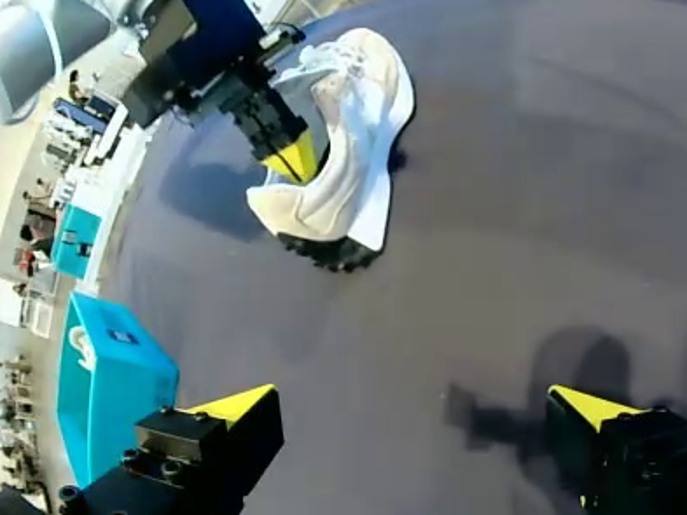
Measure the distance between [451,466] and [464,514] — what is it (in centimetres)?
4.1

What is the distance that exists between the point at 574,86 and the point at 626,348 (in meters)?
0.236

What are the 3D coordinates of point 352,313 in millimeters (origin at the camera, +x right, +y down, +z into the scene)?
(7, 51, 339)

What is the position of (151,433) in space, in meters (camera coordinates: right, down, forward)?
(-0.047, 0.040, 0.071)

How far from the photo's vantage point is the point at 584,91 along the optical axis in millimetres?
254

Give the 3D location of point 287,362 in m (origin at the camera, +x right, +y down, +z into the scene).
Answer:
(-0.060, 0.108, 0.372)

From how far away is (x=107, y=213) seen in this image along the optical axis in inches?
53.51

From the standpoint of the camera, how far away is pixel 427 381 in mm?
274

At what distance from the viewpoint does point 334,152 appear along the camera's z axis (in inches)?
11.81

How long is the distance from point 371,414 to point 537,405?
13.9 cm

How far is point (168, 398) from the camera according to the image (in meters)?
0.493

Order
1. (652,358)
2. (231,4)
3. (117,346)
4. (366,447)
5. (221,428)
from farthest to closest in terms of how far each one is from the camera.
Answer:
1. (117,346)
2. (366,447)
3. (231,4)
4. (652,358)
5. (221,428)

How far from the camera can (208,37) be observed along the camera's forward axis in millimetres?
198

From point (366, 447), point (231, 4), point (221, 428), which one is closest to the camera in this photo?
point (221, 428)

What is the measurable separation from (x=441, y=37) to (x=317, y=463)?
0.491 m

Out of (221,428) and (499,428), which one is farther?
(499,428)

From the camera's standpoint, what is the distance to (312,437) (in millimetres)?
326

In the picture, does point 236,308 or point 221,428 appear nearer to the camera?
point 221,428

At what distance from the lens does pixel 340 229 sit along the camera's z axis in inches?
12.70

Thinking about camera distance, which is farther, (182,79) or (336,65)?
(336,65)

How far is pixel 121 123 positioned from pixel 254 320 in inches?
209.80

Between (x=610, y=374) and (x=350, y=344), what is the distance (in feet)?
0.718

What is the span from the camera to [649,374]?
0.172 m
